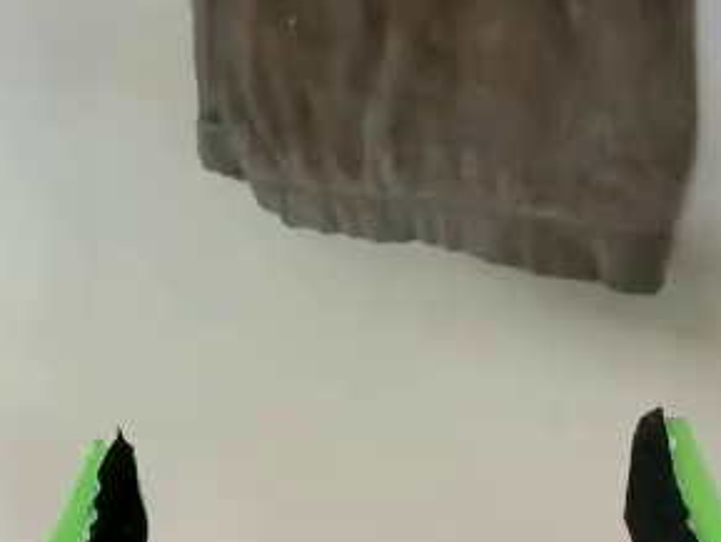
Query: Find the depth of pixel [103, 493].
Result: 11.4 cm
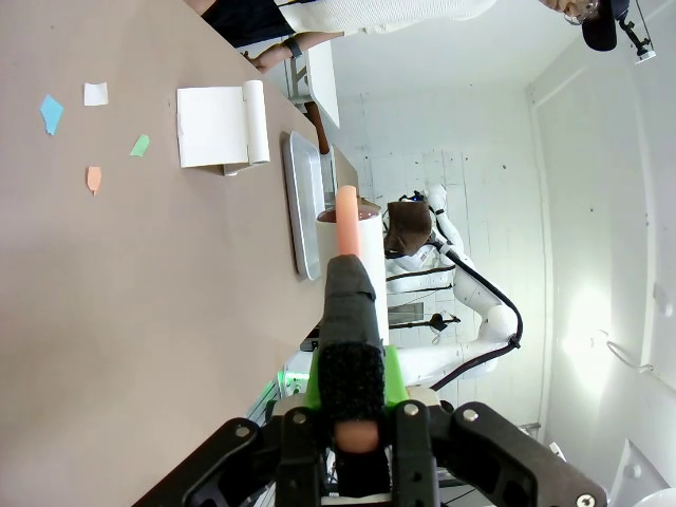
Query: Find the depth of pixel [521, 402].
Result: 397.3 cm
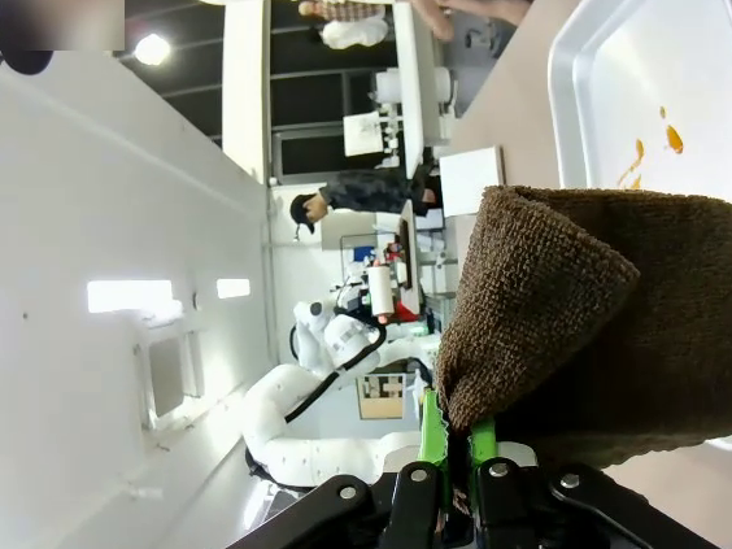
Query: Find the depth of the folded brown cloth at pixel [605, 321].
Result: 11.2 cm
